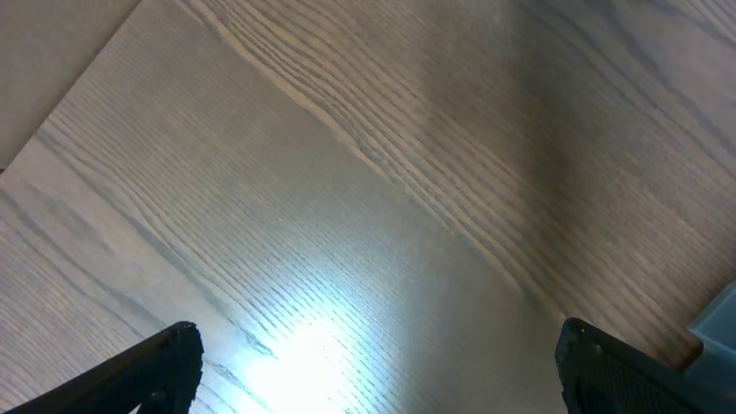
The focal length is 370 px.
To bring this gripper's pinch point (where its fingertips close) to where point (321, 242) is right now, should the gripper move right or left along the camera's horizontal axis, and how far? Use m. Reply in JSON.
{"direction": "left", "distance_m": 0.046}

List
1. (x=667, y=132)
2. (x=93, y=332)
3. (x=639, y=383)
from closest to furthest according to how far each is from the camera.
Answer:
(x=639, y=383) < (x=667, y=132) < (x=93, y=332)

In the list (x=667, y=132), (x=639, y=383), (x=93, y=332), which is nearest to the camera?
(x=639, y=383)

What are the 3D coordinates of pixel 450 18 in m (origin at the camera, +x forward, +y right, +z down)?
(0.341, 0.072, -0.173)

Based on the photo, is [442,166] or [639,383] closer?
[639,383]

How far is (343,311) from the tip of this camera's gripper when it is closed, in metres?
0.258

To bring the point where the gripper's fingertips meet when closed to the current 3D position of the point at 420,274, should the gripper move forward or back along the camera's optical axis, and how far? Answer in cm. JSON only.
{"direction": "forward", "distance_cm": 24.5}

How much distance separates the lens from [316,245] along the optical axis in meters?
0.347

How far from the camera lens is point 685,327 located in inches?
12.82

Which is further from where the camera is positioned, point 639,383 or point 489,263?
point 489,263

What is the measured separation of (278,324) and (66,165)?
0.263m

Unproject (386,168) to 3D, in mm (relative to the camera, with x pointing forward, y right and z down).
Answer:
(343, 14, -36)

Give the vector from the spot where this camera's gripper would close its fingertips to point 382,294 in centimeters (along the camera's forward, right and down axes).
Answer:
(24.7, 1.1, 4.6)

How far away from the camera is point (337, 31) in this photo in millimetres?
347

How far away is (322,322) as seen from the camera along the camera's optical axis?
13.61 inches

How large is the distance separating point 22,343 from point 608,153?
58.6cm

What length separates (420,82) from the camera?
342 mm

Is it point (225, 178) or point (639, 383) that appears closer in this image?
point (639, 383)

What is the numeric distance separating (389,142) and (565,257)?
0.189 metres

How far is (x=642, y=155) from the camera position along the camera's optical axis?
1.080 ft

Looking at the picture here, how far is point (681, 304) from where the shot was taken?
0.326 meters

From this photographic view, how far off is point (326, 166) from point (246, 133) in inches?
3.23

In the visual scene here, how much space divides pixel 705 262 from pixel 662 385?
0.359 meters

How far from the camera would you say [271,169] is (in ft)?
1.148

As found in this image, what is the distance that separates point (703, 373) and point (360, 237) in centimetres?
31.7

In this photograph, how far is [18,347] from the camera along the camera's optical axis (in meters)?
0.365

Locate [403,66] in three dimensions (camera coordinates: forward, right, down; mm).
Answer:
(343, 29, -131)
